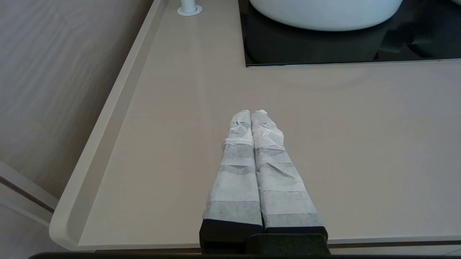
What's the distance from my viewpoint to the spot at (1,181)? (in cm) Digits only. 22.8
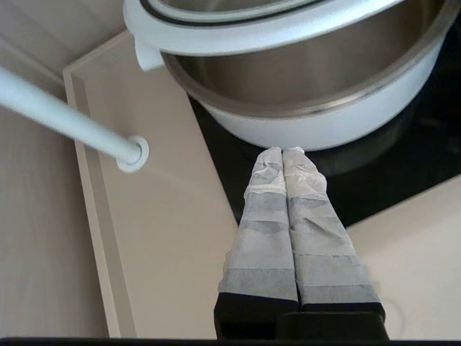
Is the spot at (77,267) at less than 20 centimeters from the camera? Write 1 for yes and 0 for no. 0
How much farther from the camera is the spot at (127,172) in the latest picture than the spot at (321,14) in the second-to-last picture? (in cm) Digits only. 6.6
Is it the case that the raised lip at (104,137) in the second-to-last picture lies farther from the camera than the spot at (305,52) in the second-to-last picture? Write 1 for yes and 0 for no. 0
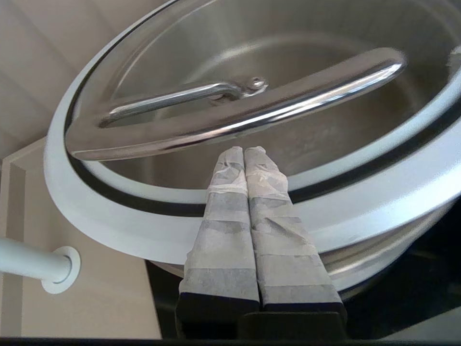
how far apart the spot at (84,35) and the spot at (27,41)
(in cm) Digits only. 7.1
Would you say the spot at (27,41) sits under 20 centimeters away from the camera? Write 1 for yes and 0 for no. 0
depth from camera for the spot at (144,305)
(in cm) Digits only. 32.6
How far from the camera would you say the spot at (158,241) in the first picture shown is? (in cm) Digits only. 23.2
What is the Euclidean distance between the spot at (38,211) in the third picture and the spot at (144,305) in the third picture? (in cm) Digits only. 23.2
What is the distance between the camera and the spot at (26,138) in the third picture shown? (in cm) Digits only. 49.7
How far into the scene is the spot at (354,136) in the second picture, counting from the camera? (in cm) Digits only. 33.2
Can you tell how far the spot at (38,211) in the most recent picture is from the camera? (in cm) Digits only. 43.6
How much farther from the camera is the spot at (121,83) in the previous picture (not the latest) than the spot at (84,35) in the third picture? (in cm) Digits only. 12.5
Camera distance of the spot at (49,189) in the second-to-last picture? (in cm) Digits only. 45.4
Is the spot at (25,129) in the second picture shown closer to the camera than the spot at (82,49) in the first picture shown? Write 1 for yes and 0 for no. 0
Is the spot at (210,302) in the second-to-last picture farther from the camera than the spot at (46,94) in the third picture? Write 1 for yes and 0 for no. 0
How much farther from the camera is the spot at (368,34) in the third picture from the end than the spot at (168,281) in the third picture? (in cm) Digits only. 11.3
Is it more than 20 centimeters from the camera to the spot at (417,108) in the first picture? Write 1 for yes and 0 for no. 1
